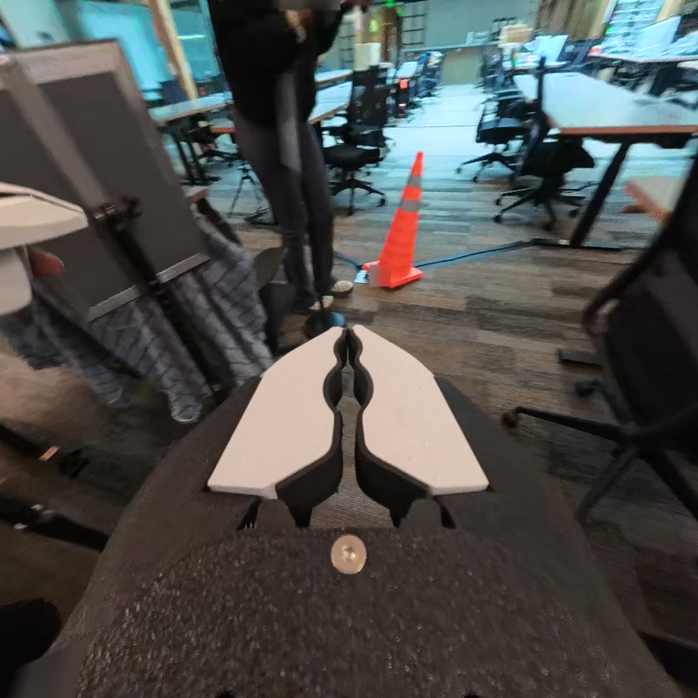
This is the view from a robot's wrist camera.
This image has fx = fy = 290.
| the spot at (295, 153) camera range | 1.128 m |
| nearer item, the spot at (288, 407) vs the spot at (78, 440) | the spot at (288, 407) |
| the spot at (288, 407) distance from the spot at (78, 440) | 1.682 m |
